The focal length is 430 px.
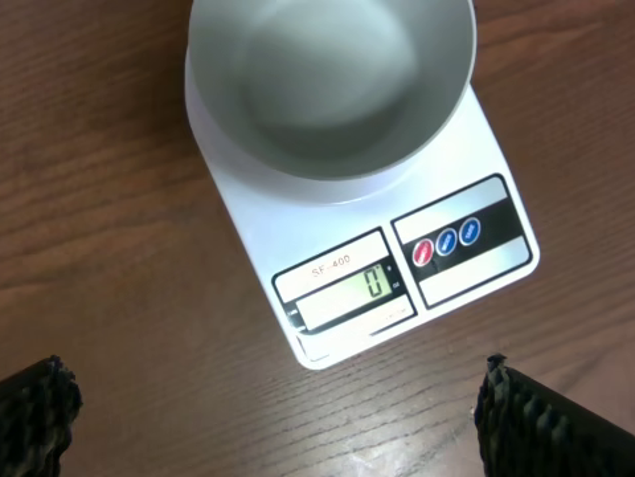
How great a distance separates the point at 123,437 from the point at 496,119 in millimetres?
298

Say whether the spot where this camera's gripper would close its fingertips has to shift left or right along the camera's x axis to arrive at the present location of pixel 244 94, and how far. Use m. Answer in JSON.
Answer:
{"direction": "left", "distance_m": 0.028}

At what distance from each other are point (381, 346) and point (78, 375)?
0.185m

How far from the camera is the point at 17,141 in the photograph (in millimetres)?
248

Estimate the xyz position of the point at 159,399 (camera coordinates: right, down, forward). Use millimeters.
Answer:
(-96, 98, 253)

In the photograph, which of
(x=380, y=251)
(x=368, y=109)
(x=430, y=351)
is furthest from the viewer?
(x=430, y=351)

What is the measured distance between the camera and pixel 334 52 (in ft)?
0.728

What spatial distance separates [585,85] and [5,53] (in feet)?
1.171

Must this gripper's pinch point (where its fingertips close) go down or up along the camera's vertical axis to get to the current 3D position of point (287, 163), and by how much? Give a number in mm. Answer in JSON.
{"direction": "up", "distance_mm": 67}

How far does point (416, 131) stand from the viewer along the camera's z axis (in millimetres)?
194

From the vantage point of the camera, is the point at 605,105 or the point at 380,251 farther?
the point at 605,105

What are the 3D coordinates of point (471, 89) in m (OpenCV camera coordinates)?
(0.085, -0.083, 0.246)

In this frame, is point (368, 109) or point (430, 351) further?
point (430, 351)

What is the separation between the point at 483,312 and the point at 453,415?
65 millimetres

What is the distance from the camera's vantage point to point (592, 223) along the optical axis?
10.77 inches

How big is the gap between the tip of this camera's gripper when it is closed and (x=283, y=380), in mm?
172

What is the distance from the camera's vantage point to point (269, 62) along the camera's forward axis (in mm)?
219

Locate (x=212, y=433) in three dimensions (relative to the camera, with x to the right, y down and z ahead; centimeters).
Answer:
(-6.4, 11.8, 25.5)

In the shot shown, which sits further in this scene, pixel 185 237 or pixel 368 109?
pixel 185 237

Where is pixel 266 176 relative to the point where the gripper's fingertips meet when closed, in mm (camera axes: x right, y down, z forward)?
(-18, -66, 129)

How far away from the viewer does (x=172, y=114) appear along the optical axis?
0.838ft

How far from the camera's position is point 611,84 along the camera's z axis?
275 millimetres

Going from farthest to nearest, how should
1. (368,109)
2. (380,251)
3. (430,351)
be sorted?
(430,351)
(380,251)
(368,109)

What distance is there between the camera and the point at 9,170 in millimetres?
248

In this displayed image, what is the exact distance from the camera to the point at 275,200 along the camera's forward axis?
0.236 metres

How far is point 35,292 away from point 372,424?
22.1 cm

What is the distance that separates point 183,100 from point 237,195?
0.075 meters
